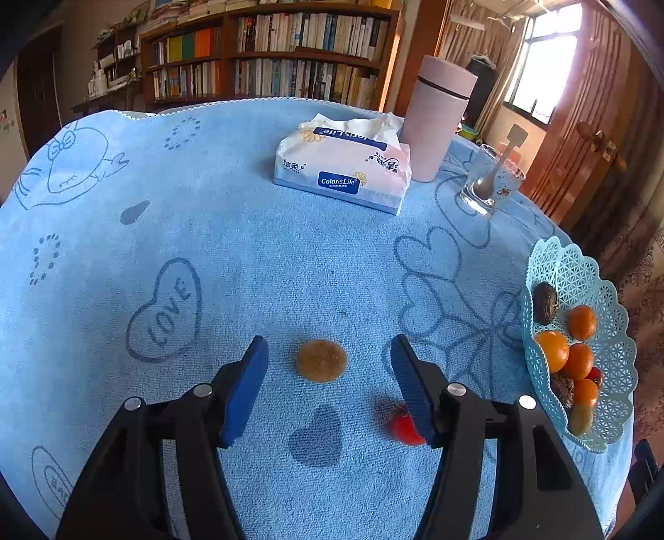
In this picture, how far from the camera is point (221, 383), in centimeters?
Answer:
7.9 cm.
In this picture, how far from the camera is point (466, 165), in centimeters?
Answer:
35.2 cm.
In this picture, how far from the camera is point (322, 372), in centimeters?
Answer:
13.1 cm.
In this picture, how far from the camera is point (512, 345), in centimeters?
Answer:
17.2 cm.
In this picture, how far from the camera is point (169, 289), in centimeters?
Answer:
15.8 cm.
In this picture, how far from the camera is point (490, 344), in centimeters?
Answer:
16.9 cm.
